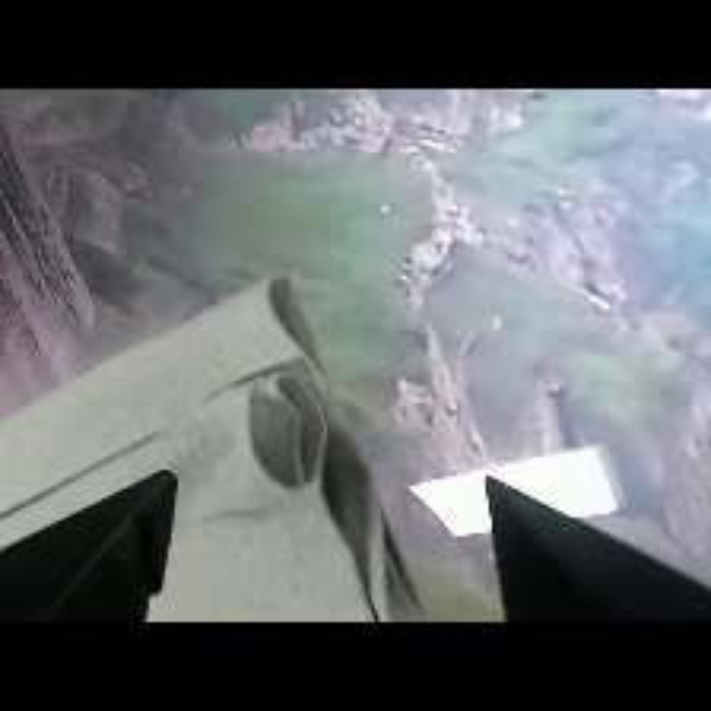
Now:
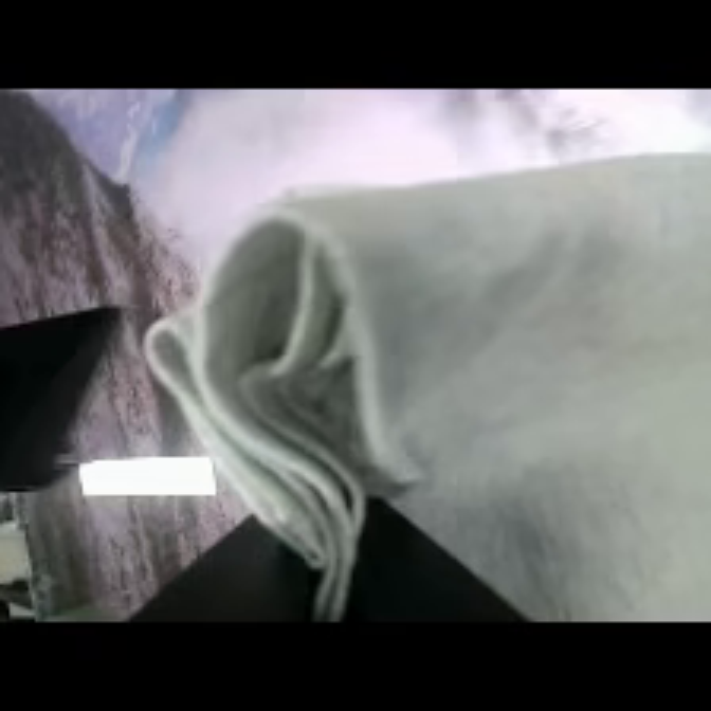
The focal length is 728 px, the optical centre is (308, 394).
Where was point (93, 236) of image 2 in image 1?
out of view
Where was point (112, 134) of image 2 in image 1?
out of view
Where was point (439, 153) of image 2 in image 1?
out of view
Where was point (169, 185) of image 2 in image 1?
out of view
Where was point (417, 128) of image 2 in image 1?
out of view
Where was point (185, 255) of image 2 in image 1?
out of view
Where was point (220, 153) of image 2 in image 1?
out of view
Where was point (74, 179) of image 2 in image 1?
out of view
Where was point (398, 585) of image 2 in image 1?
on the gripper
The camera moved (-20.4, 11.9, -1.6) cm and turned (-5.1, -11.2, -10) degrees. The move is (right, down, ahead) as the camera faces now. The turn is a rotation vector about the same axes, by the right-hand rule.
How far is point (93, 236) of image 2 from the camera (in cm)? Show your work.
Match in image 1: out of view, so can't triangulate
Depth ≈ 77.6 cm
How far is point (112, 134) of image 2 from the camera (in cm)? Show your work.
Match in image 1: out of view, so can't triangulate
Depth ≈ 72.7 cm
